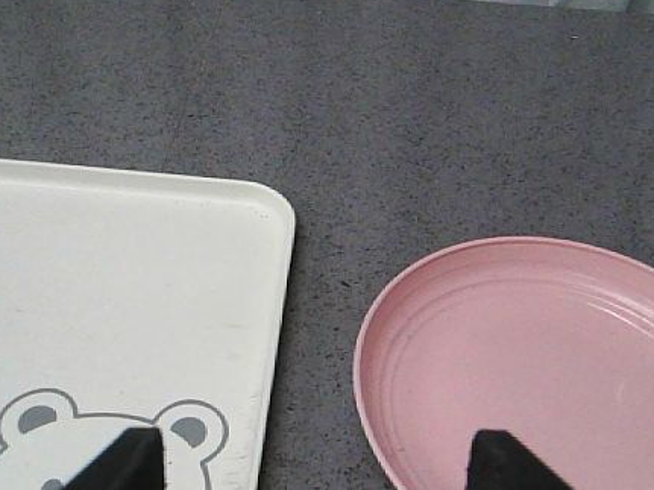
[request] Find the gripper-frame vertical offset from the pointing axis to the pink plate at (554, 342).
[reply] down: 90mm
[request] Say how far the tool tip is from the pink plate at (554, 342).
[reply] 293mm
